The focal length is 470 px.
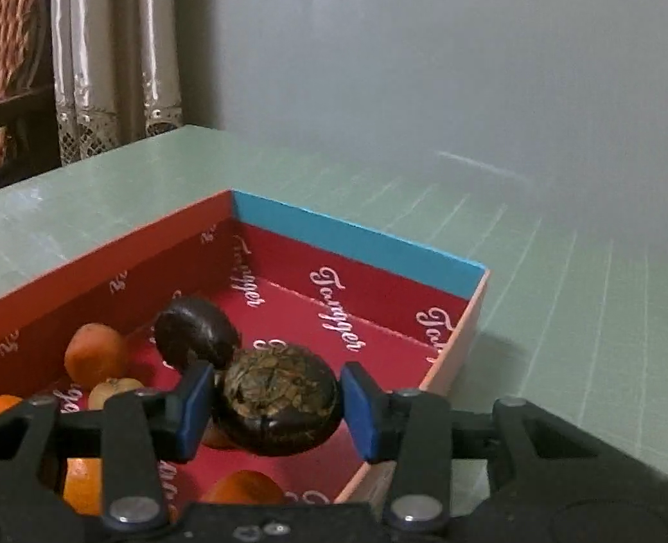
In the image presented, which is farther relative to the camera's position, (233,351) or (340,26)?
(340,26)

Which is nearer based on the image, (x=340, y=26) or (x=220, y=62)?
(x=340, y=26)

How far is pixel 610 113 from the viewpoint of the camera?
40.6 centimetres

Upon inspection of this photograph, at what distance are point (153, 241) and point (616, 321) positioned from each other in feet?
1.02

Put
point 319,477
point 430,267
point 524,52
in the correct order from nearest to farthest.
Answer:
point 319,477 < point 430,267 < point 524,52

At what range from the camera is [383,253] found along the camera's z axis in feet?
0.86

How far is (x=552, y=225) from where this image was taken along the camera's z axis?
16.93 inches

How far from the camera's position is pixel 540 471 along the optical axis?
0.215ft

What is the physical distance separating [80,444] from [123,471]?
27 millimetres

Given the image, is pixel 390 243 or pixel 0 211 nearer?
pixel 390 243

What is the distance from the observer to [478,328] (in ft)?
0.95

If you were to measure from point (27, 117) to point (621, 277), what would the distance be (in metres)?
0.91

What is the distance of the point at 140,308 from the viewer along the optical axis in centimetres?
25.8

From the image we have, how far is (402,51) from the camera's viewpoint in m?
0.51

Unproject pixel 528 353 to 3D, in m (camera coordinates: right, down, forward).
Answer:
(0.119, 0.049, 0.269)

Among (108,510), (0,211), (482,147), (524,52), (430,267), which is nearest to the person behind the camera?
(108,510)

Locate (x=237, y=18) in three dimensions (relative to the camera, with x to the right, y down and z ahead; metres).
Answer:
(-0.134, -0.373, 0.623)

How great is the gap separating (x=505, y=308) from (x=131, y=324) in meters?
0.24

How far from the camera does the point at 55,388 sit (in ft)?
0.69

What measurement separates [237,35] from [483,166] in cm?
40.4

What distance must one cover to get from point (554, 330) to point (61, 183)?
0.49 meters

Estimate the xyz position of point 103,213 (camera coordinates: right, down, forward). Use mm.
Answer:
(-209, -53, 398)

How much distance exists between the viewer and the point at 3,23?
2.392 ft
